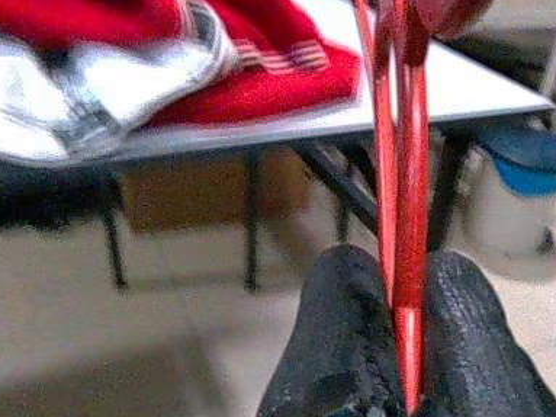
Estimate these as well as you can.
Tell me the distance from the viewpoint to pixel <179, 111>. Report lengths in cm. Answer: ~40.3 centimeters
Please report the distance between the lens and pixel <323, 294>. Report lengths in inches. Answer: ~2.9 inches
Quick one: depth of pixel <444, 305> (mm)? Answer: ~71 millimeters
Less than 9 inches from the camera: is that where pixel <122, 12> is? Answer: nope
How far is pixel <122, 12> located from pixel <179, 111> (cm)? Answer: ~7.2 centimeters
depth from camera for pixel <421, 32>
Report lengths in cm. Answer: ~7.4 centimeters
